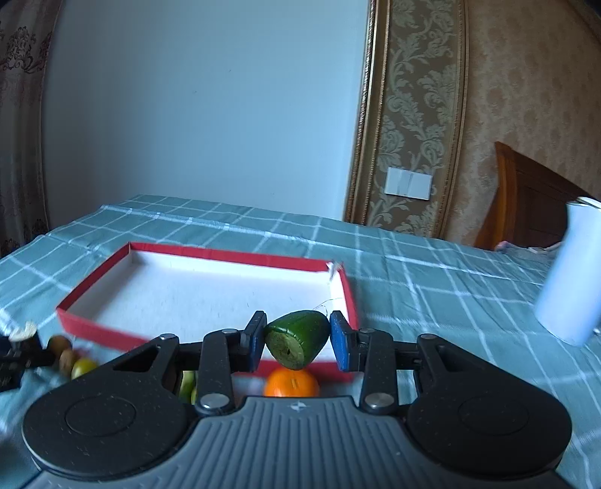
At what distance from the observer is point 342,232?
624 mm

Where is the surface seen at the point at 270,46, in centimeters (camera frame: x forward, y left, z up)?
(73.7, 8.9, 66.1)

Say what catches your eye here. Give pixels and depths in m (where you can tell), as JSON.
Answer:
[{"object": "white jug", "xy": [571, 271]}, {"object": "orange", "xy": [291, 384], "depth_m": 0.196}, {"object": "red box", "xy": [94, 331], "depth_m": 0.213}, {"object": "green cut chunk", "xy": [301, 331], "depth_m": 0.121}]

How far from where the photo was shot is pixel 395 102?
2.536ft

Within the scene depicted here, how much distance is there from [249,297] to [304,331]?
0.775 ft

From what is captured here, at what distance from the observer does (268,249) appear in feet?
1.641

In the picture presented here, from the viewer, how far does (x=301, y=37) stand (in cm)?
72.8

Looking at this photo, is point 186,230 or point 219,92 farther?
point 219,92

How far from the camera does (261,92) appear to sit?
799 millimetres

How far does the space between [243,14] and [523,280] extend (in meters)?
1.118

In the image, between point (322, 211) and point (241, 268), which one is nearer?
point (241, 268)

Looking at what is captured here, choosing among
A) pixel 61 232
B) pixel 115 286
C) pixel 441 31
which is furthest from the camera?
pixel 441 31

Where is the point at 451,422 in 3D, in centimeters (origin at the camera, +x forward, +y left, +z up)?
(4.4, -3.2, -3.6)

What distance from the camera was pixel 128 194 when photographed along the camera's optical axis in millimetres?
880

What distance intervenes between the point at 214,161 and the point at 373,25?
70.2 centimetres

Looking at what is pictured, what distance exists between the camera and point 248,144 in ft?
2.837

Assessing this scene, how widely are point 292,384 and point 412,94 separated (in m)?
0.919

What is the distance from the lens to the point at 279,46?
73.8 centimetres
